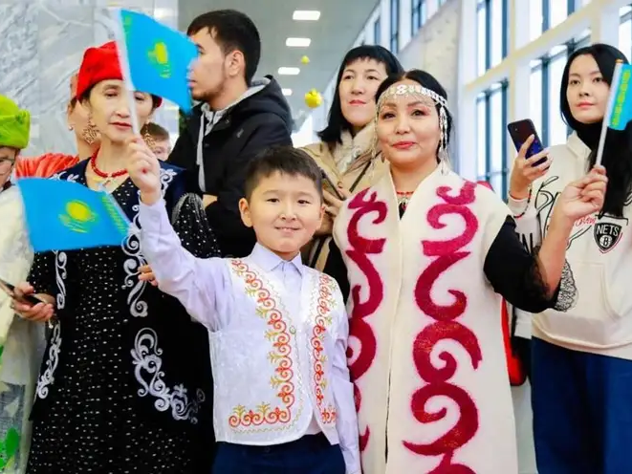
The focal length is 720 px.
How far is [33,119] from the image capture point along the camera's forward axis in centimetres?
386

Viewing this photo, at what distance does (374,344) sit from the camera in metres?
1.63

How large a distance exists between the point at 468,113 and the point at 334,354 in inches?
339

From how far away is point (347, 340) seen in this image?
5.52ft

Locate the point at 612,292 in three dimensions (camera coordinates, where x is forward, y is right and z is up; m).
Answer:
(1.99, 0.81, -0.15)

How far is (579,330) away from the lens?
6.70ft

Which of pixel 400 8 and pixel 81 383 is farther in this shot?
pixel 400 8

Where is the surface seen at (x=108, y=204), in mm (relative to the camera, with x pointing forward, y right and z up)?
(1484, -429, 66)

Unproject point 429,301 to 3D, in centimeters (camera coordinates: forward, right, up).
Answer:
(162, 25, -14)

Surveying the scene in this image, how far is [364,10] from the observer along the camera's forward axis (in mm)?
12317

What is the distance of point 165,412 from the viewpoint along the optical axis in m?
1.64

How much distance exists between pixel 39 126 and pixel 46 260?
93.3 inches

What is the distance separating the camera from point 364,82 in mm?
2146

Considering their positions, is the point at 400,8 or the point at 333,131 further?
the point at 400,8

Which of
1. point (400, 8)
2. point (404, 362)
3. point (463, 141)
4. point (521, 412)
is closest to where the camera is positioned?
point (404, 362)

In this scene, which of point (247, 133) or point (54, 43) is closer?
point (247, 133)

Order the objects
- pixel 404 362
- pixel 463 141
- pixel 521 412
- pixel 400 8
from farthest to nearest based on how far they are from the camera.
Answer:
pixel 400 8 → pixel 463 141 → pixel 521 412 → pixel 404 362

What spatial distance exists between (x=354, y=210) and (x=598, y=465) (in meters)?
1.07

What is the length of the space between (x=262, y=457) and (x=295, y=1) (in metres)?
10.4

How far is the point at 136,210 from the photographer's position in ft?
5.47

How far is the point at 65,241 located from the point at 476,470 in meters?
0.99

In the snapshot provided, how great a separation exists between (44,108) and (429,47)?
707 centimetres

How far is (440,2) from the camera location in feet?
35.4
